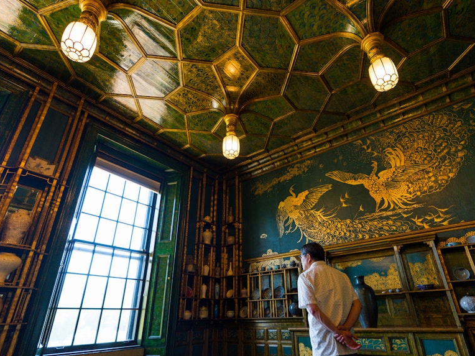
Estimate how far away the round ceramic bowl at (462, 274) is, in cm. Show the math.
Opposite edges: (453, 274), (470, 274)
Actual size ~ 23.6 cm
Apparent size = 470 - 453 = 17 px
Focal length ~ 280 px
Distance = focal length * actual size / apparent size = 280 * 23.6 / 17 = 388.7 cm
